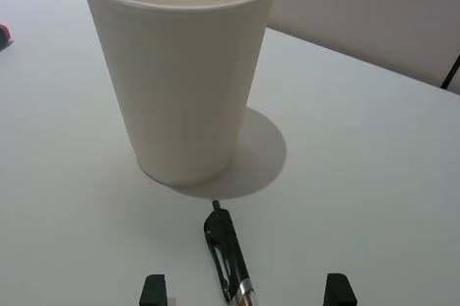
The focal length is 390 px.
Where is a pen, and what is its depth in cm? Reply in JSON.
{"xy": [221, 235], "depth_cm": 20.2}
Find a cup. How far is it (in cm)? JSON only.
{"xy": [181, 30], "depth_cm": 14.6}
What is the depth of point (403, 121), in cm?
28.4
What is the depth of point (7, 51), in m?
0.311
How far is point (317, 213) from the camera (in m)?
0.226
